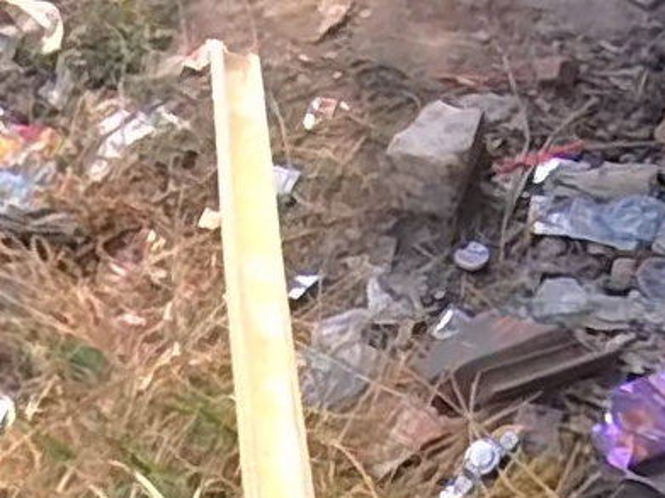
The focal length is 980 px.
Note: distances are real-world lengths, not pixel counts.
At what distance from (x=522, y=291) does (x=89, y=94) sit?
665 mm

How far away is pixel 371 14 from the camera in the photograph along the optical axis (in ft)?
4.927

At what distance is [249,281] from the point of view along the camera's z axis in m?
0.484

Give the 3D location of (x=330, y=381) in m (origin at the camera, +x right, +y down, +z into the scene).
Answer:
(-0.001, 0.141, 1.047)

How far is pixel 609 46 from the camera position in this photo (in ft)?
4.813

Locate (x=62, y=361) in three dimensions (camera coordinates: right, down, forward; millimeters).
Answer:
(-278, 116, 1046)

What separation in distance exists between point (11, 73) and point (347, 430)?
78.3 cm

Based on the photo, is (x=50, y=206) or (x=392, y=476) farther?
(x=50, y=206)

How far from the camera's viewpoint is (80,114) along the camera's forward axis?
1371 millimetres

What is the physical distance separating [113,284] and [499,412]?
46.8 cm

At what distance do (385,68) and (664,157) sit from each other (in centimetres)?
42.2

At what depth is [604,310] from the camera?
1116mm

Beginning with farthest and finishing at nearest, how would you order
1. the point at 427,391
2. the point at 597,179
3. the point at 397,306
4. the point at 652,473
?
the point at 597,179, the point at 397,306, the point at 427,391, the point at 652,473

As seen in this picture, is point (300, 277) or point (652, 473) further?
point (300, 277)

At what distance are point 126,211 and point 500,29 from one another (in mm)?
652

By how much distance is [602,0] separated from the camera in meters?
1.532

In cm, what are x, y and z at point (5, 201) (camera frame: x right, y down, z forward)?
(-40.4, -6.0, 125.6)

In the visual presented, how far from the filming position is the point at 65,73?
1.413m

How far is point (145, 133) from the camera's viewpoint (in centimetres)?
132.4

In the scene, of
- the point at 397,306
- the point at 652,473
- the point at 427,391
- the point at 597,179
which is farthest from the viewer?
the point at 597,179

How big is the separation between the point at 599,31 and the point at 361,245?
0.581 m

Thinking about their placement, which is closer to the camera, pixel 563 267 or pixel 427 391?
pixel 427 391

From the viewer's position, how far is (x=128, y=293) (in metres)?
1.152
